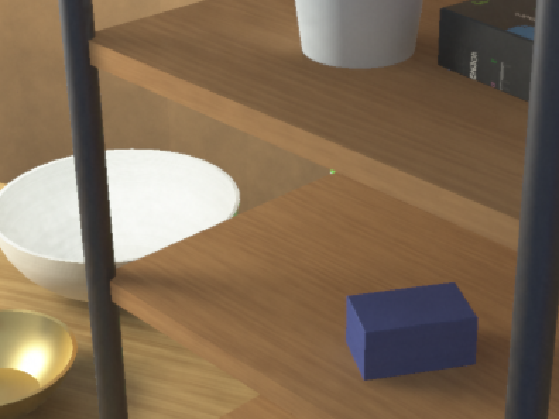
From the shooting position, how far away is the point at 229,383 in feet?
2.77

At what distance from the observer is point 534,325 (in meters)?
0.44

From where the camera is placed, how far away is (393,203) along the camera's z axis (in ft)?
2.45

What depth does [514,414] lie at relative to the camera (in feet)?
1.52

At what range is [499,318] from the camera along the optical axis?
0.63 meters

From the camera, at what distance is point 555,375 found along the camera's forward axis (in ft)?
1.93
